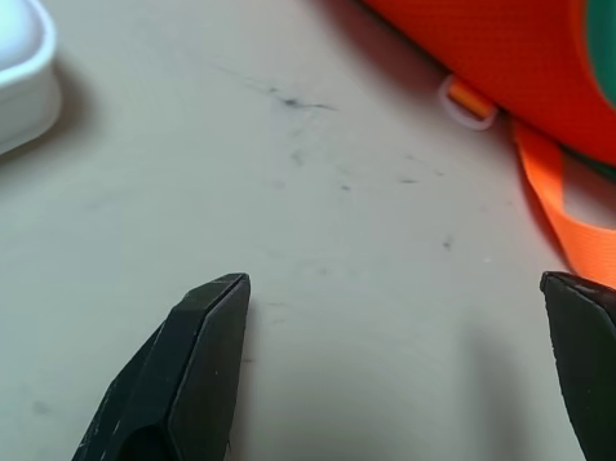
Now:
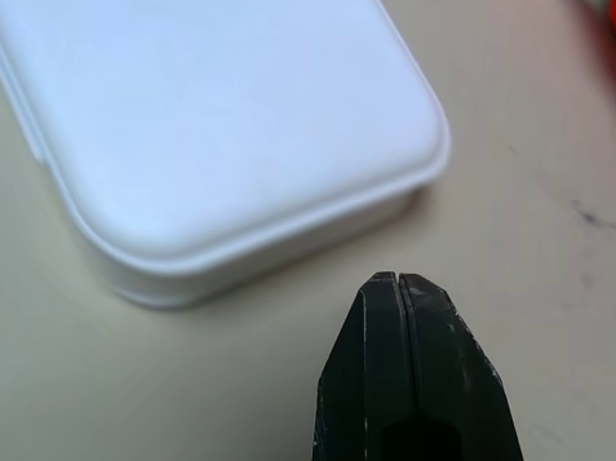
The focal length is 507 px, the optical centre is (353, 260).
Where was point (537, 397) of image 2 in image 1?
[259, 276]
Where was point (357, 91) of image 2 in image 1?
out of view
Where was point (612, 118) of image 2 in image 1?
[302, 9]
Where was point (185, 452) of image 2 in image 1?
out of view
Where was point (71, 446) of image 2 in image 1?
out of view
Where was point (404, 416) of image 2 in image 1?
on the gripper
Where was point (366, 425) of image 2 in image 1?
on the gripper
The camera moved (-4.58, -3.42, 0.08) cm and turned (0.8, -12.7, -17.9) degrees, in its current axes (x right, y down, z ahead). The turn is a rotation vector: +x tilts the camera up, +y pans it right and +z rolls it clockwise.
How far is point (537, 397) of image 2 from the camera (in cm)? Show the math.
Same point in image 1: (259, 276)
Lens distortion: small
With the camera's turn undone = (259, 276) rotated by (-0.8, 12.7, 17.9) degrees = (369, 271)
Parallax in x = 369 − 537 = -168 px
Pixels from centre = 369 − 353 = 16 px
Depth = (focal length × move right − pixels from centre × move ahead) / parallax = (507 × (-4.58) − 16 × 0.08) / (-168) = (-2322.06 − 1.28) / (-168) = -2323.34 / (-168) = 13.8 cm
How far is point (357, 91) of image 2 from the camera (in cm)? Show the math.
Same point in image 1: out of view, so can't triangulate
Depth by eye ≈ 11.4 cm
